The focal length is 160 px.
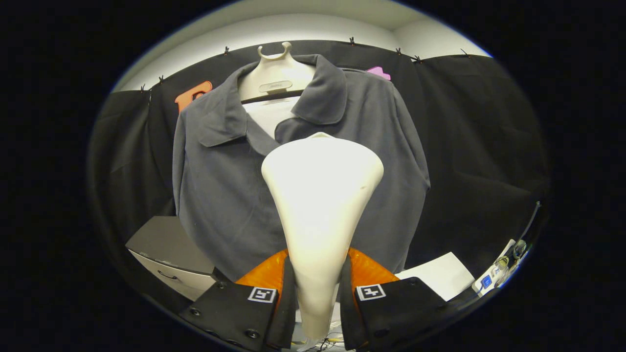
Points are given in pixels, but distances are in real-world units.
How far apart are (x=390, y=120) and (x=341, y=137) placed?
8.6 centimetres

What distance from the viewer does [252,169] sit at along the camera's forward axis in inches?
7.82

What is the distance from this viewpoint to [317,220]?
0.106 m

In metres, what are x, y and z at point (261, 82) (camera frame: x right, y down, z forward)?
(-0.087, -0.171, 0.189)

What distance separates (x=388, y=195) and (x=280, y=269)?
0.624 feet

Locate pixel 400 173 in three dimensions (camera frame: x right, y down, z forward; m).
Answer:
(0.125, -0.008, 0.214)

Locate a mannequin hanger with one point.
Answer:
[276, 73]

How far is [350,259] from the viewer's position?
0.111 m

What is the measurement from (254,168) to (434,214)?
1.160 m

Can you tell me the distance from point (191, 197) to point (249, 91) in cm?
22.0

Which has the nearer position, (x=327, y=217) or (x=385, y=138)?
(x=327, y=217)

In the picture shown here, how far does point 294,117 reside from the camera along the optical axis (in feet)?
0.648

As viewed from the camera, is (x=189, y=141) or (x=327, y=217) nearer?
(x=327, y=217)

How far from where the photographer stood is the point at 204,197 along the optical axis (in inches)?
7.86

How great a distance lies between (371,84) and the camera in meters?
0.193

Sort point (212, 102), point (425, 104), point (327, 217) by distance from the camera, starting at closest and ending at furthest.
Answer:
point (327, 217) < point (212, 102) < point (425, 104)

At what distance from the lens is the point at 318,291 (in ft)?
0.310

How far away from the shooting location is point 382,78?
0.633 ft
